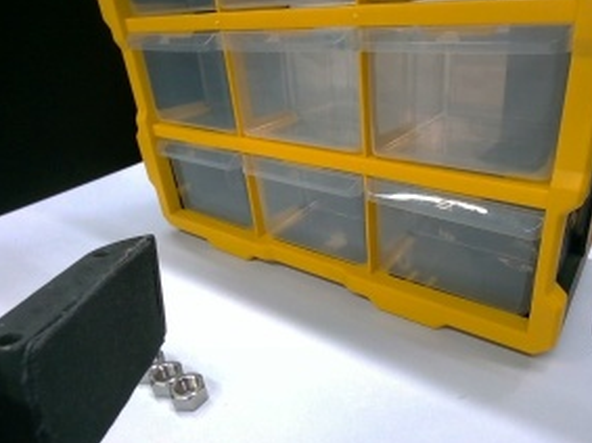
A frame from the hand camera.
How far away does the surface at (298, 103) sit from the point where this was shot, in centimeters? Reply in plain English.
Along the camera's viewing axis, the surface at (298, 103) is 32.7 cm out.

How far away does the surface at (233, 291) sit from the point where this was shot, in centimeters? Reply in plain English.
Along the camera's viewing axis, the surface at (233, 291) is 39.2 cm out.

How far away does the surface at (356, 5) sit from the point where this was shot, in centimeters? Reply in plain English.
Along the camera's viewing axis, the surface at (356, 5) is 26.1 cm out.

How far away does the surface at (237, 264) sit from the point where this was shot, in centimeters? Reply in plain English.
Along the camera's viewing axis, the surface at (237, 264) is 42.9 cm out.

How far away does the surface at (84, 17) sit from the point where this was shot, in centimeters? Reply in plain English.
Along the camera's viewing axis, the surface at (84, 17) is 139.9 cm out.

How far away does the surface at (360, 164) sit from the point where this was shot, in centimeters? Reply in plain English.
Along the camera's viewing axis, the surface at (360, 164) is 30.5 cm out.

